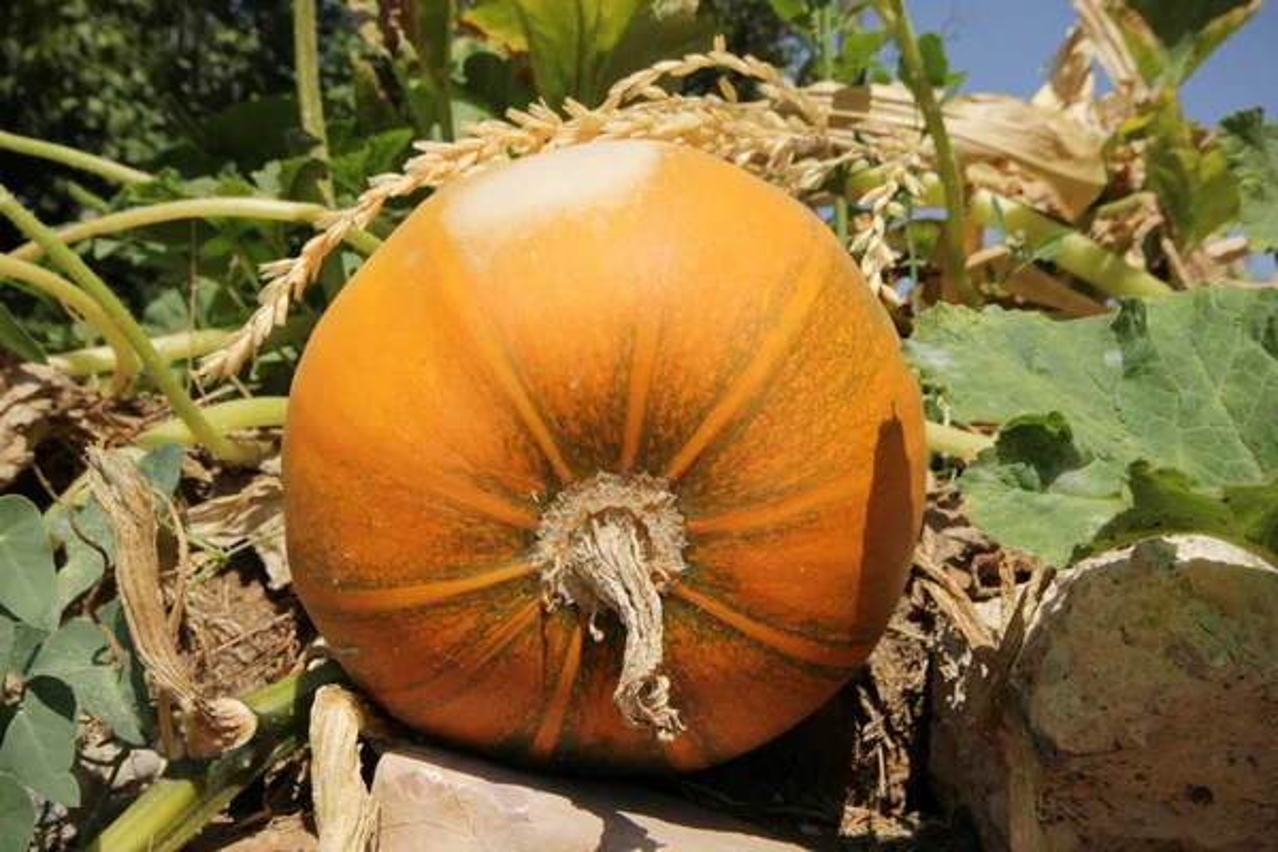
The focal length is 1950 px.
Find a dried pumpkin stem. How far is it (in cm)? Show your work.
Pixel: (150, 608)
Edges: (96, 448), (216, 752)
Apparent span = √((216 − 96)² + (752 − 448)²) = 327 px
Real span ≈ 12.1 cm
Depth = focal length × real span ÷ apparent span = 1950 × 12.1 ÷ 327 = 72.2 cm
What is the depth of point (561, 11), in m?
1.020
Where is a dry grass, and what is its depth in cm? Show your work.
Pixel: (623, 116)
Edges: (201, 365), (916, 148)
Apparent span = √((916 − 201)² + (365 − 148)²) = 747 px
Real span ≈ 32.3 cm
Depth = focal length × real span ÷ apparent span = 1950 × 32.3 ÷ 747 = 84.3 cm
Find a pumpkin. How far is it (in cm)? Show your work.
Pixel: (603, 461)
Edges: (297, 576), (897, 358)
Apparent span = √((897 − 297)² + (576 − 358)²) = 638 px
Real span ≈ 23.3 cm
Depth = focal length × real span ÷ apparent span = 1950 × 23.3 ÷ 638 = 71.2 cm
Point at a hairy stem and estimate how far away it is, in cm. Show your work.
Pixel: (194, 211)
Edges: (11, 254), (373, 237)
Apparent span = √((373 − 11)² + (254 − 237)²) = 362 px
Real span ≈ 17.6 cm
Depth = focal length × real span ÷ apparent span = 1950 × 17.6 ÷ 362 = 94.8 cm
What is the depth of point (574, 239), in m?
0.713
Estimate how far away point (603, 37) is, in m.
1.036
